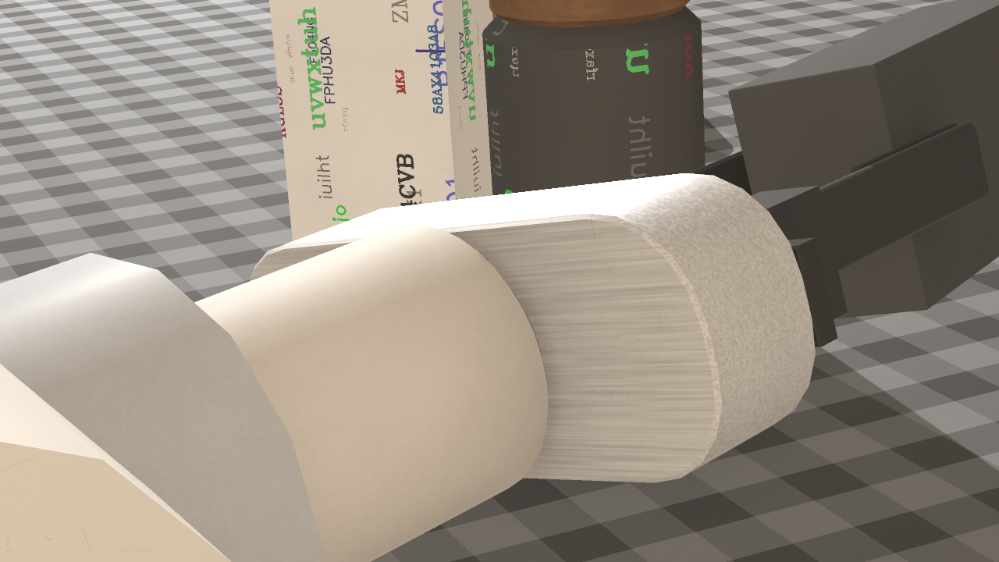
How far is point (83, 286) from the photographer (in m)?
0.313

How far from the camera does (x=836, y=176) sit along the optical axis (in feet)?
1.477

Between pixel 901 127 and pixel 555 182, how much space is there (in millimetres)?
112

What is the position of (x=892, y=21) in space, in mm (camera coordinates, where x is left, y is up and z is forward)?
(-105, 69, 526)

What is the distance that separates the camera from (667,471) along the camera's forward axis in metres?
0.353

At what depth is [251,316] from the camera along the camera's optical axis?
1.104 ft

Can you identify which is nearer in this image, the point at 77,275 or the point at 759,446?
the point at 77,275

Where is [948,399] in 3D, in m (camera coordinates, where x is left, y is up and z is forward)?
(-0.135, -0.036, 0.591)

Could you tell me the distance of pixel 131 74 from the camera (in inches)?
44.01

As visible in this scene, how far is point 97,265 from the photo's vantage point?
1.061 feet

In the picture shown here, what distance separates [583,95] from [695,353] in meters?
0.187

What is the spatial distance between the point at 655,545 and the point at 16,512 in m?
0.290

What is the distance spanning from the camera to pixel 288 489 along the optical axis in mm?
305

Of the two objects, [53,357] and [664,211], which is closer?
[53,357]

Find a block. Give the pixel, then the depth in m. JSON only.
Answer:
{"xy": [876, 117], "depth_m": 0.440}

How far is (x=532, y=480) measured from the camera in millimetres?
553

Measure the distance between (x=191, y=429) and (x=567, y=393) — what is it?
0.296ft

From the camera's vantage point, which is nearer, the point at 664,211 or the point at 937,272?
the point at 664,211
